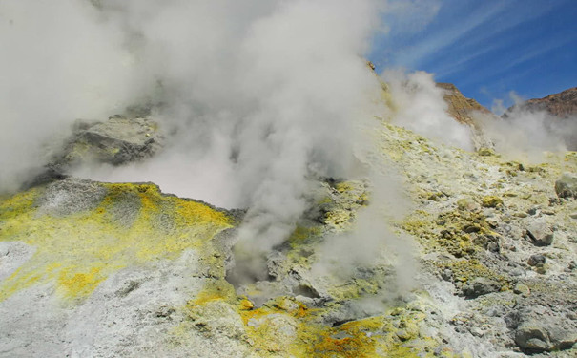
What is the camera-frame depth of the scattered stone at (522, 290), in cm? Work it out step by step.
Edges: (513, 288), (530, 293)
Actual span across the view ≈ 38.0 cm
Span in the image = √((530 - 513)² + (293 - 288)²) = 18 px
Focal length ≈ 380 px
Distance from the camera = focal length · actual span / span in the image = 380 · 38.0 / 18 = 802.2 cm
